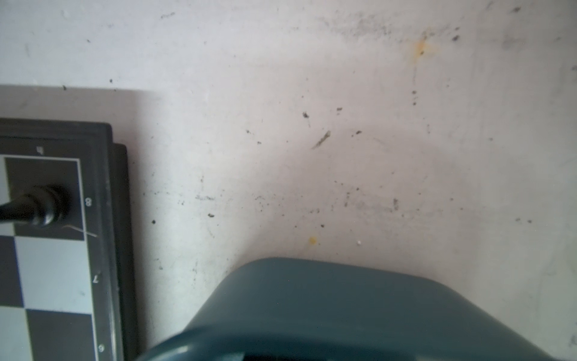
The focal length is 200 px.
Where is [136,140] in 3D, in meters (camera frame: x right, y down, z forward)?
(-0.078, -0.025, 0.108)

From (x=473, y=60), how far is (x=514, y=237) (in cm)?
8.6

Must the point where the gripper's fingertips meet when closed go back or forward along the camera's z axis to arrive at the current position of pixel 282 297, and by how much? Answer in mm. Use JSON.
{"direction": "back", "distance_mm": 30}

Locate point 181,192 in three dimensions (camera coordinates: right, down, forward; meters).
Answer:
(-0.055, 0.001, 0.110)

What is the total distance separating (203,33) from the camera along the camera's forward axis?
99 millimetres

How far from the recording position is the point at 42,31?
0.338 feet

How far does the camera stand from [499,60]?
94mm

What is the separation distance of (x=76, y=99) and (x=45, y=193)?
0.164 feet

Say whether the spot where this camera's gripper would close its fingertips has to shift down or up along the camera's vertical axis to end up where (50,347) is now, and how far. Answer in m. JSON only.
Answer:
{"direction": "down", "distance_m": 0.025}

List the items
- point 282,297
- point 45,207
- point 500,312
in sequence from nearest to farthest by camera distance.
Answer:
point 282,297 → point 45,207 → point 500,312

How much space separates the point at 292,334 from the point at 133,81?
129 mm

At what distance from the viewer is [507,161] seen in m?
0.10

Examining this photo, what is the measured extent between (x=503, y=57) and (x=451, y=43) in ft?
0.08

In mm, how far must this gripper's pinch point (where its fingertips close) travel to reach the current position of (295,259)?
23

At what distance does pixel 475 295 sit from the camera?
0.11 metres

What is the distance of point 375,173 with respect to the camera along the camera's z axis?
10.4 cm

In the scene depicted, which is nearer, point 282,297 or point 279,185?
point 282,297

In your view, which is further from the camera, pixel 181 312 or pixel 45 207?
pixel 181 312

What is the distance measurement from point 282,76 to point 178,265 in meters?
0.11

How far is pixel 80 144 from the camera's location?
0.291ft

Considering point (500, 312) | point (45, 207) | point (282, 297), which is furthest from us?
point (500, 312)

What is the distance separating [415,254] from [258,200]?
0.09 m

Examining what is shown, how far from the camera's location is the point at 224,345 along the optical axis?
0.05 metres

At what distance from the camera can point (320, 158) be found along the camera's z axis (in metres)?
0.10

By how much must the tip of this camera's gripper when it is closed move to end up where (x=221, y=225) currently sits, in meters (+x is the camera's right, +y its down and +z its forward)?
(-0.033, -0.032, 0.018)

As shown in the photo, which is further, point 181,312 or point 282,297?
point 181,312

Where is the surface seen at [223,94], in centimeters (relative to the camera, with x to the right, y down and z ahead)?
(-3.0, -4.6, 10.3)
